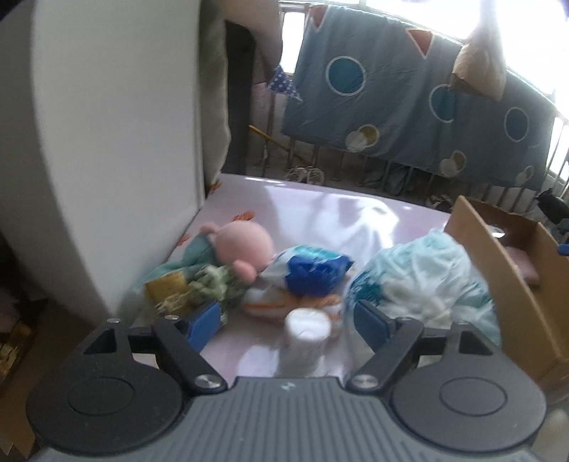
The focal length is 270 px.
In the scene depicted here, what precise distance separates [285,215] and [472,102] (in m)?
1.338

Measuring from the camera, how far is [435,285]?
0.272m

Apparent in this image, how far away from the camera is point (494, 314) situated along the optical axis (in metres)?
0.252

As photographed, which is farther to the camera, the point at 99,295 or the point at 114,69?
the point at 99,295

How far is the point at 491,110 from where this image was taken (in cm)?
101.7

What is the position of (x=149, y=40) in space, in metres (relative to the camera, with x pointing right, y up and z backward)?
(-0.168, 0.243, -0.213)

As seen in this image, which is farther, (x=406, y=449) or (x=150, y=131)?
(x=150, y=131)

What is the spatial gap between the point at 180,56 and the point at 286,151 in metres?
1.307

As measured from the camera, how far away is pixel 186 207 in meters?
0.459

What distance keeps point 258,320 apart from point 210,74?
424 millimetres

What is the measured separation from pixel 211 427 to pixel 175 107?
40.2cm

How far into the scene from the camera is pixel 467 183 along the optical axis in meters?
1.370

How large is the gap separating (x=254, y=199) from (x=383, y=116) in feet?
3.505

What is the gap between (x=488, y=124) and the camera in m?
1.072

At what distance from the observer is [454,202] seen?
1.464 m

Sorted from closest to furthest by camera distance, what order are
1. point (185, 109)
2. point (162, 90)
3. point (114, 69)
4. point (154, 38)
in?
point (114, 69) < point (154, 38) < point (162, 90) < point (185, 109)

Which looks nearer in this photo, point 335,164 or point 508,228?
point 508,228

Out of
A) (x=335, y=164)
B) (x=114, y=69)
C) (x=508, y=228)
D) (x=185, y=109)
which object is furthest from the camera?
(x=335, y=164)

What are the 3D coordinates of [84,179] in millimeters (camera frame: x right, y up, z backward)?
(-206, 63, -201)

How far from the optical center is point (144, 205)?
323mm

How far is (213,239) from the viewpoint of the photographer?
36.1 centimetres

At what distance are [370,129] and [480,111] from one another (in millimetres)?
686

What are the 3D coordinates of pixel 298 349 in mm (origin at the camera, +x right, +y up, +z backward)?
(9, -108, -252)
